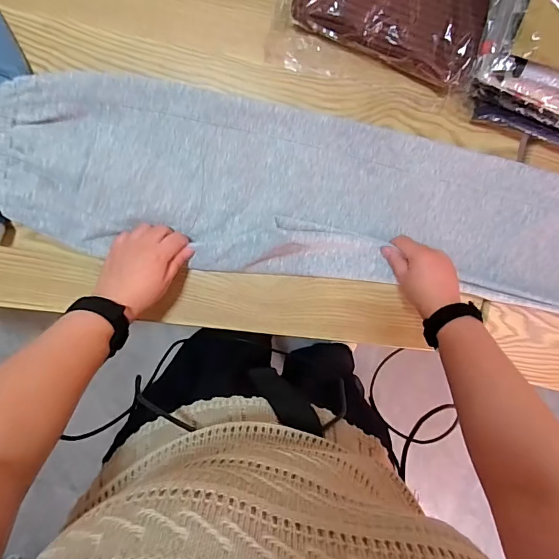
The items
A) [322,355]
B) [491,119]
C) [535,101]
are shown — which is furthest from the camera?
[322,355]

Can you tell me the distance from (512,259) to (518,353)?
0.14m

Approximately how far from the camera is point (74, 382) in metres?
0.38

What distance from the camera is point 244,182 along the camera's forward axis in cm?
53.1

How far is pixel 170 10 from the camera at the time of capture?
0.51 metres

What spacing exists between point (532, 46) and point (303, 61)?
0.876 ft

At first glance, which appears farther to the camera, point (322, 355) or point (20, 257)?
point (322, 355)

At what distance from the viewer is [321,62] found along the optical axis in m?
0.52

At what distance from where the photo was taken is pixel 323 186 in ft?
1.76

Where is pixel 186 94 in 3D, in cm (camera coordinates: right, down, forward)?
(-11.1, -22.5, 49.9)

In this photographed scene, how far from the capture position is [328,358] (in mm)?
1201

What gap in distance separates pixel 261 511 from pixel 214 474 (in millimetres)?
39

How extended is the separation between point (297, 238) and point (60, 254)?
0.31 m

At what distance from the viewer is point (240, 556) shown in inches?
7.36

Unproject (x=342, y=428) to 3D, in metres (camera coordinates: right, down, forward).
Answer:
(0.068, 0.154, 0.429)

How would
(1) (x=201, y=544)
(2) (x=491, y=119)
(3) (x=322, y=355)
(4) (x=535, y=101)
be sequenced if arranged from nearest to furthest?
1. (1) (x=201, y=544)
2. (4) (x=535, y=101)
3. (2) (x=491, y=119)
4. (3) (x=322, y=355)

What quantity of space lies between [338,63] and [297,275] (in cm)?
28.4

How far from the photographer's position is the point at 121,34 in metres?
0.52

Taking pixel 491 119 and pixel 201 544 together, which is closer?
pixel 201 544

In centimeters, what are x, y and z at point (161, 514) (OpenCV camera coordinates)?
(-5.3, 10.8, 20.0)

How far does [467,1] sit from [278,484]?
55.0 cm

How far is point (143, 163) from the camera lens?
51.5cm
